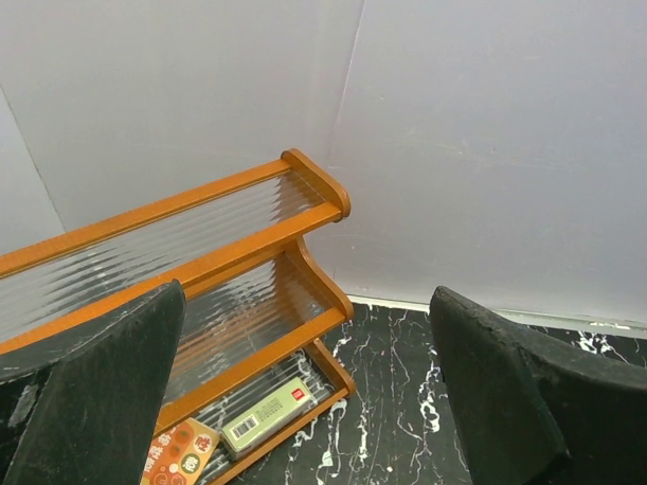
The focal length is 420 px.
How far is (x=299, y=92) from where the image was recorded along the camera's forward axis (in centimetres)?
49.4

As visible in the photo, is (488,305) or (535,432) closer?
(535,432)

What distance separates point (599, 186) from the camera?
570mm

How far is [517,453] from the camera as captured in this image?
0.287 ft

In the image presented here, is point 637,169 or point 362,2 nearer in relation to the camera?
point 362,2

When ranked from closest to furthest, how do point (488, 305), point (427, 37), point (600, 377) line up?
point (600, 377) → point (427, 37) → point (488, 305)

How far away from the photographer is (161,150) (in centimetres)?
54.7

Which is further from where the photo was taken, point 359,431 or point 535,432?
point 359,431

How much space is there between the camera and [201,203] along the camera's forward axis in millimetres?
403

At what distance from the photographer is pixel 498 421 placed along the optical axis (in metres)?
0.097

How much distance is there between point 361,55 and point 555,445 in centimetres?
46.2

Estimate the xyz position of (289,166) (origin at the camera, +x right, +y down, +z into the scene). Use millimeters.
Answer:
(-37, -83, 455)

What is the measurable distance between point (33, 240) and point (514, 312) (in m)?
0.781

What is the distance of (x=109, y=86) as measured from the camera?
485 mm

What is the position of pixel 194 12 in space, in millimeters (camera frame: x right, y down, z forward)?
(-136, -243, 430)

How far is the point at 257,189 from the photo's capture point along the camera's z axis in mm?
430

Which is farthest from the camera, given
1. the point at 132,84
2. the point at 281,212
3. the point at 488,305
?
the point at 488,305

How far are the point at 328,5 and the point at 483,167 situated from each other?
285 millimetres

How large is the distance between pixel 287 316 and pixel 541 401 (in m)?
0.427

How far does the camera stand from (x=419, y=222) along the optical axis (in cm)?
62.4

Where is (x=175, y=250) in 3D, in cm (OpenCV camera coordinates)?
(-13.0, 0.7, 35.9)

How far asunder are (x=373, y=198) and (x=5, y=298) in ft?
1.452

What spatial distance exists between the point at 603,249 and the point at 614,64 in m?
0.296
